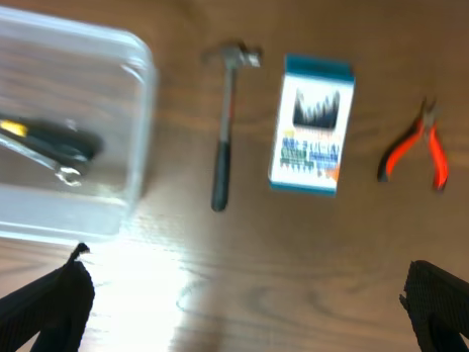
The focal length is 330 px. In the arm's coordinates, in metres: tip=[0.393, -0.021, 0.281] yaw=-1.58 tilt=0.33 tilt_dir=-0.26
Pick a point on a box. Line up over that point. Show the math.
Box: at (319, 79)
Where the gripper would land: (226, 172)
Offset right in the image: about 0.099 m
Offset up in the image: about 0.102 m
Image right, in the arm's axes = (cos(yaw), sin(yaw)) = (cos(-1.58), sin(-1.58)) = (-0.009, -1.000)
Image up, in the arm's axes = (-sin(yaw), cos(yaw)) = (1.000, -0.009)
Move = offset right * image right + offset up * image up = 0.099 * (-0.009, -1.000) + 0.102 * (1.000, -0.009) = (0.101, -0.100) m
Target = tip + move = (0.393, -0.021) + (0.101, -0.100) = (0.494, -0.121) m
Length of the move = sqrt(0.101^2 + (-0.100)^2) = 0.142 m
Lined up before moving (within 0.02 m)? 0.142 >= 0.02, so no
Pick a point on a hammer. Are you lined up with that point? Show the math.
Hammer: at (239, 57)
Where the gripper would land: (226, 172)
Offset right in the image: about 0.013 m
Offset up in the image: about 0.125 m
Image right, in the arm's axes = (cos(yaw), sin(yaw)) = (cos(-1.58), sin(-1.58)) = (-0.009, -1.000)
Image up, in the arm's axes = (-sin(yaw), cos(yaw)) = (1.000, -0.009)
Move = offset right * image right + offset up * image up = 0.013 * (-0.009, -1.000) + 0.125 * (1.000, -0.009) = (0.125, -0.014) m
Target = tip + move = (0.393, -0.021) + (0.125, -0.014) = (0.518, -0.035) m
Length of the move = sqrt(0.125^2 + (-0.014)^2) = 0.126 m
Lined up (within 0.02 m)? 0.126 >= 0.02, so no
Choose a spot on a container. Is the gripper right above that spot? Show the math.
Container: at (57, 70)
Where the gripper would land: (226, 172)
Offset right in the image: about -0.183 m
Offset up in the image: about 0.111 m
Image right, in the arm's axes = (cos(yaw), sin(yaw)) = (cos(-1.58), sin(-1.58)) = (-0.009, -1.000)
Image up, in the arm's axes = (-sin(yaw), cos(yaw)) = (1.000, -0.009)
Move = offset right * image right + offset up * image up = -0.183 * (-0.009, -1.000) + 0.111 * (1.000, -0.009) = (0.113, 0.182) m
Target = tip + move = (0.393, -0.021) + (0.113, 0.182) = (0.506, 0.161) m
Length of the move = sqrt(0.113^2 + 0.182^2) = 0.214 m
Lined up (within 0.02 m)? 0.214 >= 0.02, so no
